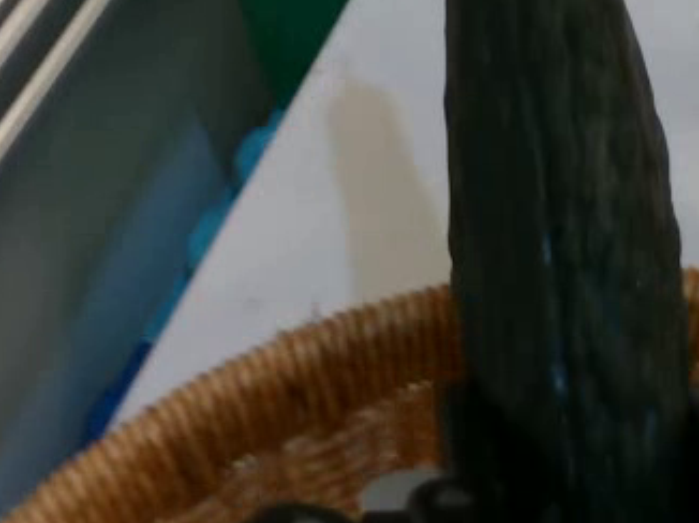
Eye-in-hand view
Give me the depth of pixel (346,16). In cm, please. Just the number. 41.6
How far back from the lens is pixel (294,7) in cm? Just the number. 59.2
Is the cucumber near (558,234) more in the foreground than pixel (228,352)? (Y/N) Y
